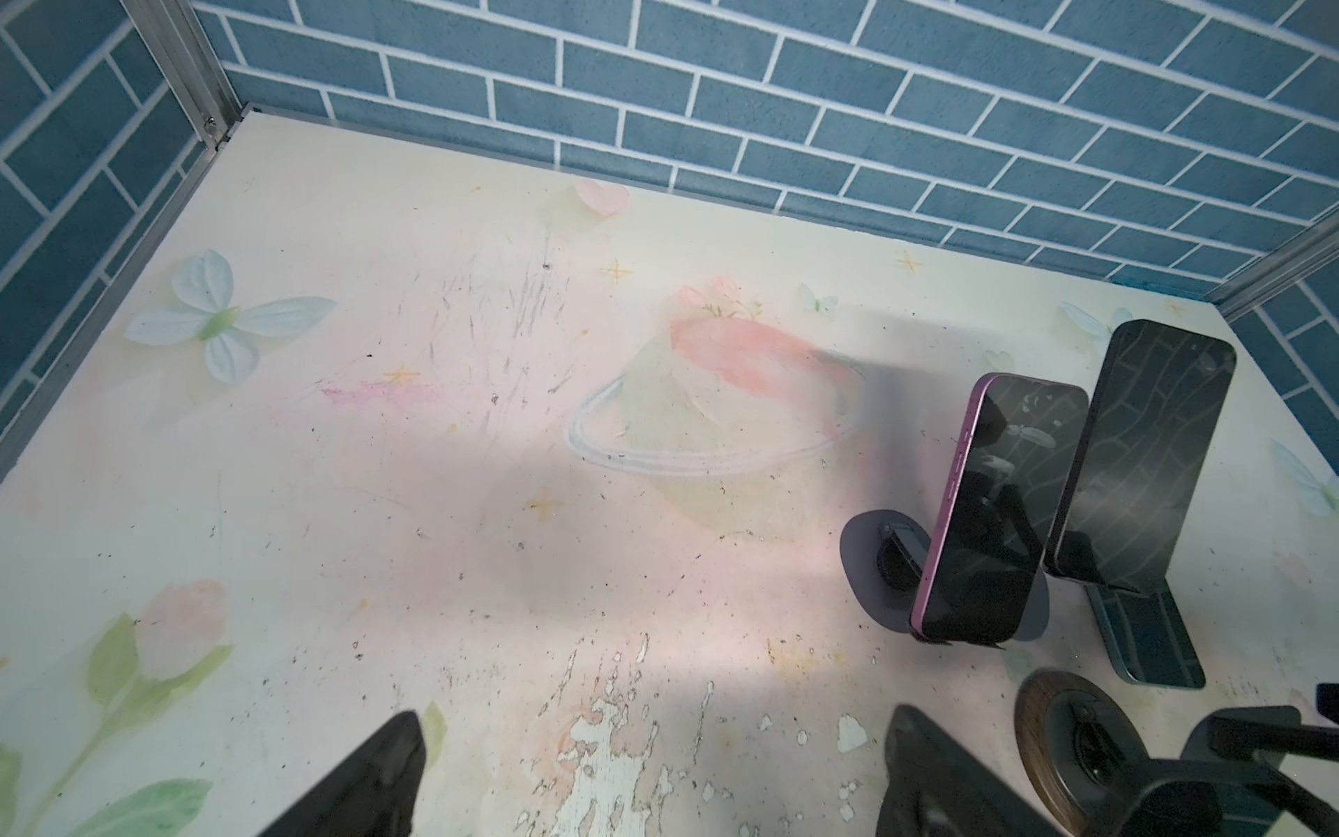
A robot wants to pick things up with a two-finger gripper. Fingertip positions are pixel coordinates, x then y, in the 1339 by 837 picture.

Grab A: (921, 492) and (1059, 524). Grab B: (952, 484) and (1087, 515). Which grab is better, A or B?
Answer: A

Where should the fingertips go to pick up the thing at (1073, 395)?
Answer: [[921, 513], [1054, 531]]

